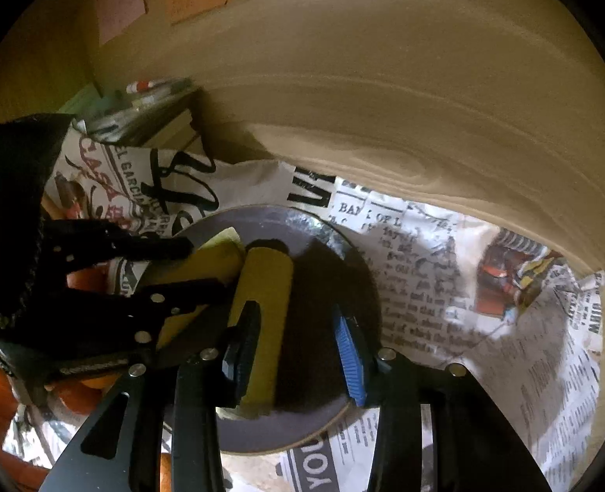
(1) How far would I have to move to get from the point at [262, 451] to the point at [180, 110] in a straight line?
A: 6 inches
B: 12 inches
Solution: B
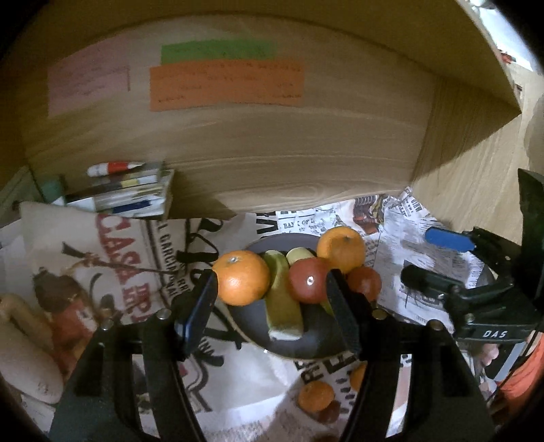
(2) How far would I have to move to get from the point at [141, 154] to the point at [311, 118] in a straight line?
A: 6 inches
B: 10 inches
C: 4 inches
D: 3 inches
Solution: B
